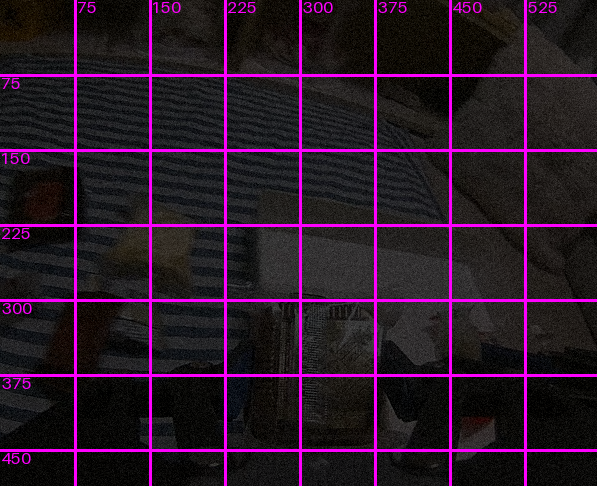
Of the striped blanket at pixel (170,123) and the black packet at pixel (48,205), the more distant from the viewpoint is the striped blanket.
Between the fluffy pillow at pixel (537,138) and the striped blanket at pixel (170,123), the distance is 58.2 cm.
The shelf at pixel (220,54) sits 61.1 cm from the camera.
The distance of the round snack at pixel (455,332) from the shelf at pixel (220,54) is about 62.5 cm.
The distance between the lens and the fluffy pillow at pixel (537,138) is 52.6 cm.
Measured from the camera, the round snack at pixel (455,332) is 18.9 cm away.
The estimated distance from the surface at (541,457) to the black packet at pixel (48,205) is 35.7 cm.
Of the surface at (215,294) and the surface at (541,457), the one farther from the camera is the surface at (215,294).
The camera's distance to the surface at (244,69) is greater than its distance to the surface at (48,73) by 17.9 cm.
